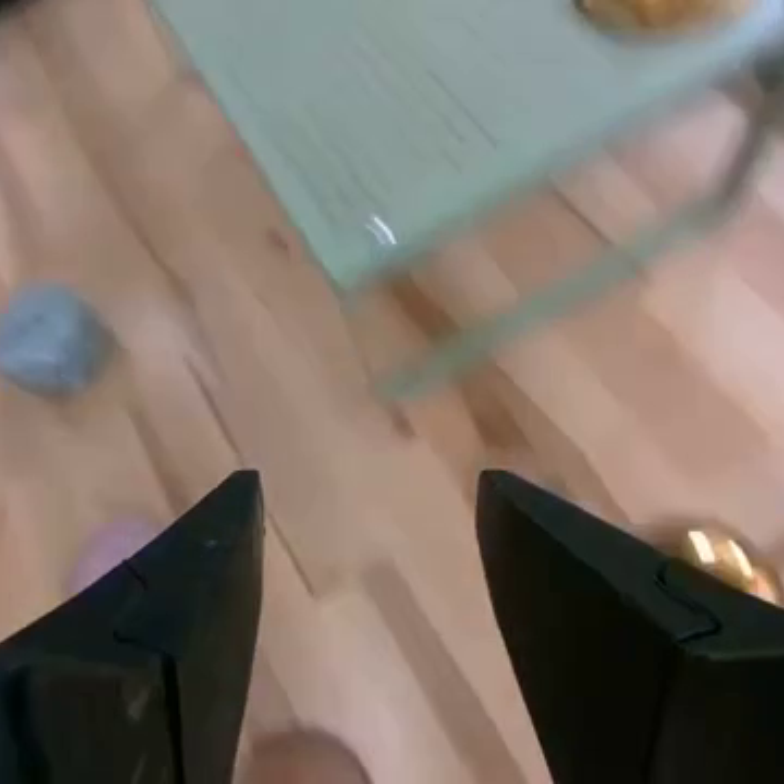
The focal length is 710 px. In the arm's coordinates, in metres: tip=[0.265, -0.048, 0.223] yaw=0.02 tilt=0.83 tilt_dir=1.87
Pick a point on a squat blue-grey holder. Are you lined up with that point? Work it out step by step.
Squat blue-grey holder: at (49, 338)
Spot straight below the gripper: (499, 644)
Gap right in the picture ≈ -0.223 m
Gap up in the picture ≈ 0.160 m
Picture right, in the arm's axes = (cos(yaw), sin(yaw)) = (cos(0.02), sin(0.02)) = (1.000, 0.020)
Picture up, in the arm's axes = (-sin(yaw), cos(yaw)) = (-0.020, 1.000)
Move = gap right × picture right + gap up × picture up = -0.223 × (1.000, 0.020) + 0.160 × (-0.020, 1.000) = (-0.226, 0.156) m
Goal = tip + move = (0.265, -0.048) + (-0.226, 0.156) = (0.039, 0.108) m
Distance to move = √((-0.226)² + 0.156²) = 0.275 m
Lined up (within 0.02 m)? 0.275 ≥ 0.02, so no
